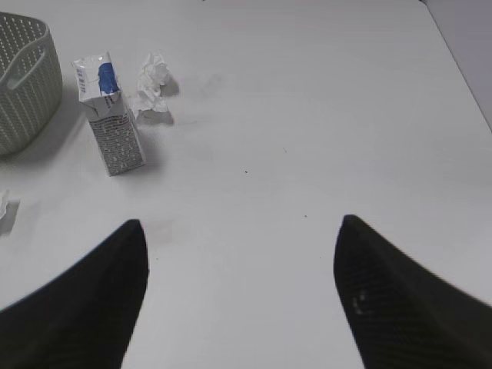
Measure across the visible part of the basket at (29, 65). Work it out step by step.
Actual size ≈ 13.5 cm
Opposite edges: (31, 18), (31, 140)
Size in pixels = 140 - 18 = 122 px
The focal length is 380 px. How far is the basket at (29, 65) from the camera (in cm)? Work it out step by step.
Depth = focal length × actual size / size in pixels = 380 × 13.5 / 122 = 42.0 cm
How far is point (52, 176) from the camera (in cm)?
39.1
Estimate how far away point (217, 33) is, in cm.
54.9
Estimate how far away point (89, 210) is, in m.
0.36
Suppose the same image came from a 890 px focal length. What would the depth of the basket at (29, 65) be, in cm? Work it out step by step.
Depth = focal length × actual size / size in pixels = 890 × 13.5 / 122 = 98.5 cm
